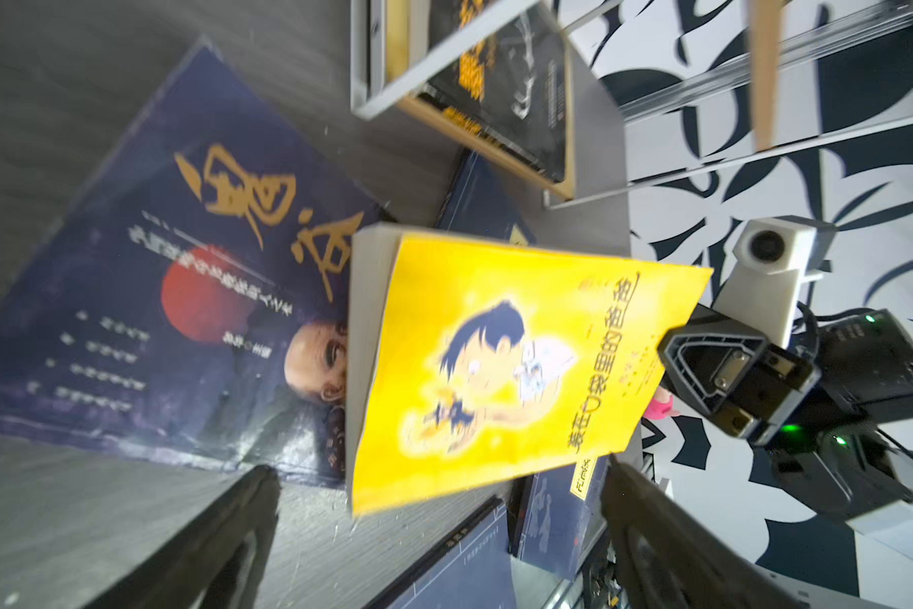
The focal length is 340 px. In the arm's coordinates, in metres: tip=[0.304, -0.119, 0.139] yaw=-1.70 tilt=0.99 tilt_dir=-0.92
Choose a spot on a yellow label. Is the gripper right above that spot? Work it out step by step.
Yellow label: pixel (576, 487)
Where the gripper would land: (276, 429)
Gap right in the picture ~ 0.344 m
Gap up in the picture ~ -0.112 m
Picture right, in the arm's axes = (cos(yaw), sin(yaw)) = (cos(-1.70), sin(-1.70)) = (-0.129, -0.992)
Picture up, in the arm's axes = (-sin(yaw), cos(yaw)) = (0.992, -0.129)
Move = gap right * picture right + gap up * picture up = 0.344 * (-0.129, -0.992) + (-0.112) * (0.992, -0.129) = (-0.155, -0.327) m
Target = tip + move = (0.304, -0.119) + (-0.155, -0.327) = (0.149, -0.446) m
Length of the move = sqrt((-0.155)**2 + (-0.327)**2) = 0.362 m
Lined up (within 0.02 m)? 0.362 >= 0.02, so no
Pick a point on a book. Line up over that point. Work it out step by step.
Book: pixel (505, 369)
Where the gripper would land: (276, 429)
Gap right in the picture ~ 0.080 m
Gap up in the picture ~ 0.027 m
Picture right, in the arm's axes = (cos(yaw), sin(yaw)) = (cos(-1.70), sin(-1.70)) = (-0.129, -0.992)
Picture up, in the arm's axes = (-sin(yaw), cos(yaw)) = (0.992, -0.129)
Move = gap right * picture right + gap up * picture up = 0.080 * (-0.129, -0.992) + 0.027 * (0.992, -0.129) = (0.016, -0.083) m
Target = tip + move = (0.304, -0.119) + (0.016, -0.083) = (0.320, -0.202) m
Length of the move = sqrt(0.016**2 + (-0.083)**2) = 0.085 m
Already lined up (within 0.02 m)? 0.085 >= 0.02, so no
